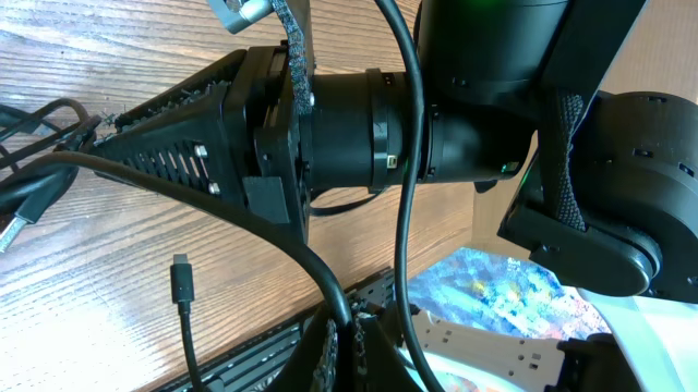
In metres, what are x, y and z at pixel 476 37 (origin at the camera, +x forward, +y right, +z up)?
(0.122, 0.043, 0.055)

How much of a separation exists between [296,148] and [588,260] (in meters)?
0.128

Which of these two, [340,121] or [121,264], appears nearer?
[340,121]

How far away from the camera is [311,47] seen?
6.27 inches

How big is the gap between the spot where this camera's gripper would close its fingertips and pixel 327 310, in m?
0.011

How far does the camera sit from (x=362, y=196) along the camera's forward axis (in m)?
0.619

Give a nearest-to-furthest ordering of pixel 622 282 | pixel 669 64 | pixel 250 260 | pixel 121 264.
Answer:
pixel 622 282 < pixel 121 264 < pixel 250 260 < pixel 669 64

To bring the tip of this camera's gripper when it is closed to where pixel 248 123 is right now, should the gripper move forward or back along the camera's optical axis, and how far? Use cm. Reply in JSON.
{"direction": "forward", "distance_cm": 4.7}

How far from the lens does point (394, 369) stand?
62mm

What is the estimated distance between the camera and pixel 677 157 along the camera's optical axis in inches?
5.32

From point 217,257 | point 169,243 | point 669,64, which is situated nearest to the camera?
point 169,243

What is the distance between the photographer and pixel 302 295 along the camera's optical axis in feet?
1.784

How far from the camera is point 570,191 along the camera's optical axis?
135 millimetres

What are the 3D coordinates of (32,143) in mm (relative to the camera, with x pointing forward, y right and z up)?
(288, -261, 44)

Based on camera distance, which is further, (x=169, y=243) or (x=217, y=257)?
(x=217, y=257)

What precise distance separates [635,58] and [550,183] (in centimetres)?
81.5

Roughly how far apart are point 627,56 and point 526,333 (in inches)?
28.40

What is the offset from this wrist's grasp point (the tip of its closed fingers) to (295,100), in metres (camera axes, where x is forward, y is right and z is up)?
(0.055, -0.022, 0.074)

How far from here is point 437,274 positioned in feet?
3.657

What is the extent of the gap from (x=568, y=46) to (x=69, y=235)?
0.391 meters

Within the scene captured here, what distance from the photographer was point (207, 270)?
1.384 feet

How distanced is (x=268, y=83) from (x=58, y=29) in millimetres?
265

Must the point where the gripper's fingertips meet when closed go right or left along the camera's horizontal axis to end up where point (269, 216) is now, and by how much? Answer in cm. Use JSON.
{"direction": "left", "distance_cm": 3.3}

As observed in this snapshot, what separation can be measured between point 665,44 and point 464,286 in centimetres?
74.2

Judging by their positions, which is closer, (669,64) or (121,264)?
(121,264)

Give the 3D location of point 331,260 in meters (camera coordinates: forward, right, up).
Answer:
(0.580, -0.031, -0.105)

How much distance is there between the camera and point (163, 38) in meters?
0.351
